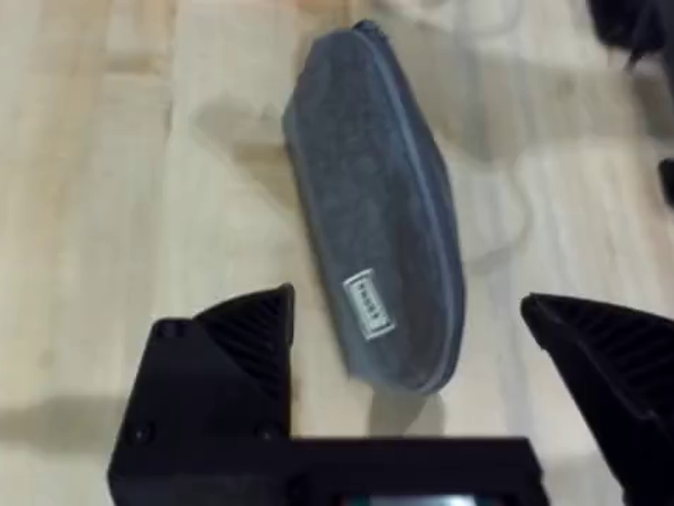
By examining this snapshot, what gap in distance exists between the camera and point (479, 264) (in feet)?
1.210

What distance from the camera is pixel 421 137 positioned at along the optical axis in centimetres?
27.5

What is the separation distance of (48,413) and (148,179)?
150mm

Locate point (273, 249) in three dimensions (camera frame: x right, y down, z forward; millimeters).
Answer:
(-42, -2, 331)

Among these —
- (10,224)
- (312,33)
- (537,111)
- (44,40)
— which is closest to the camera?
(10,224)

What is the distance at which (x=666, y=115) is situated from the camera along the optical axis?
1.522 ft

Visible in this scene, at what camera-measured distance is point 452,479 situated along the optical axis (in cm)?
9.8

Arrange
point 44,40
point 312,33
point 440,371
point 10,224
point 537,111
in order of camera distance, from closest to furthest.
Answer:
point 440,371, point 10,224, point 44,40, point 312,33, point 537,111

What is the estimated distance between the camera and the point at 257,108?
1.175 feet

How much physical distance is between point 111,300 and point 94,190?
0.233 ft

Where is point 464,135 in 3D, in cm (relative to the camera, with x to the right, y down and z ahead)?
(9.6, -8.9, 39.9)

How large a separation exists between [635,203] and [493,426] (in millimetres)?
221

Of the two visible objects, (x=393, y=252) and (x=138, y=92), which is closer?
(x=393, y=252)

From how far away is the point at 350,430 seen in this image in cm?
31.1

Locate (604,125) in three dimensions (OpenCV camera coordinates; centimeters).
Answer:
(22.0, -10.5, 44.1)

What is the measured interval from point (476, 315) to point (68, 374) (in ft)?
0.853

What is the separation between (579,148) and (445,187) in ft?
0.685

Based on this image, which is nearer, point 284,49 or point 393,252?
point 393,252

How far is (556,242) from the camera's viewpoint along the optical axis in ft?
1.287

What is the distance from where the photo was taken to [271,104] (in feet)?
1.188

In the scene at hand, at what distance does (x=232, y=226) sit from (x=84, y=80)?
0.139 meters

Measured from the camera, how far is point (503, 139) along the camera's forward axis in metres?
0.409

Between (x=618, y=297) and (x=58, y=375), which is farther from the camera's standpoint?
(x=618, y=297)
